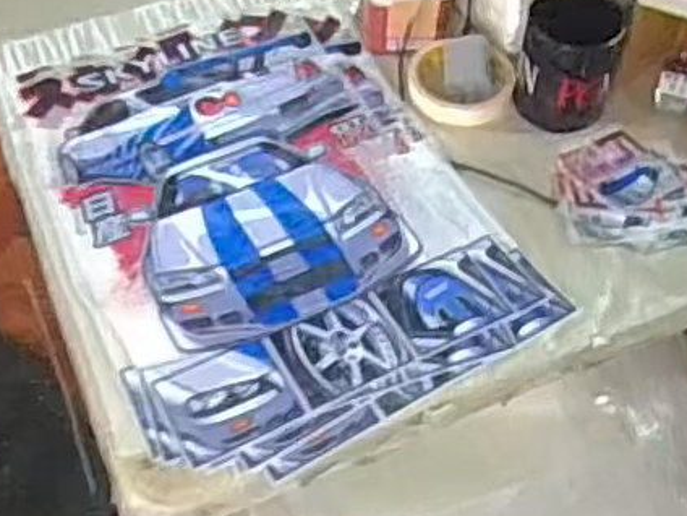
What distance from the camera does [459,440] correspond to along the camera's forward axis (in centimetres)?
117.1

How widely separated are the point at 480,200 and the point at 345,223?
0.391 ft

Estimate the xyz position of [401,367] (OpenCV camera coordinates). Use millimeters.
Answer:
(42, 80, 721)

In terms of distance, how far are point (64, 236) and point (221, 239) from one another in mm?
124

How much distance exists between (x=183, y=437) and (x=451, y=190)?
313 millimetres

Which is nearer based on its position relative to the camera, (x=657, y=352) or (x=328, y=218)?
(x=328, y=218)

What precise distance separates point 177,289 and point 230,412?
11.4cm

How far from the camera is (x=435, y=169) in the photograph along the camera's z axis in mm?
854

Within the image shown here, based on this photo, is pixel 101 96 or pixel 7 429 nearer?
pixel 101 96

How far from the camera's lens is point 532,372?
0.725 meters

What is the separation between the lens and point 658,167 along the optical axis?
867 mm

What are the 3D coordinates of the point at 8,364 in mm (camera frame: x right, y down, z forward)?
(-559, 177, 1672)

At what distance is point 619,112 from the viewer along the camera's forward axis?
0.899 m

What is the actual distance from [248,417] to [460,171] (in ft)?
0.975

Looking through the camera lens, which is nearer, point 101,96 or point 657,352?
point 101,96

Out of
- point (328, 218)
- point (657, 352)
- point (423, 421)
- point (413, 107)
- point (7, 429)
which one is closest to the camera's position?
point (423, 421)

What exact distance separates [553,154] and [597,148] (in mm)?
44

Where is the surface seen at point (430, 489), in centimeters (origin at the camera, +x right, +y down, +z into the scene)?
(10.3, 27.4, 117.1)

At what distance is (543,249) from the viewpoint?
31.38 inches

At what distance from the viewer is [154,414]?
69.3cm

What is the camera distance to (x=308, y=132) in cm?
87.6

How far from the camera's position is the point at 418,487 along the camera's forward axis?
3.830 feet

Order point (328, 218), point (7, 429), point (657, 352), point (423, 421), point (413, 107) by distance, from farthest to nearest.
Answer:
point (7, 429)
point (657, 352)
point (413, 107)
point (328, 218)
point (423, 421)
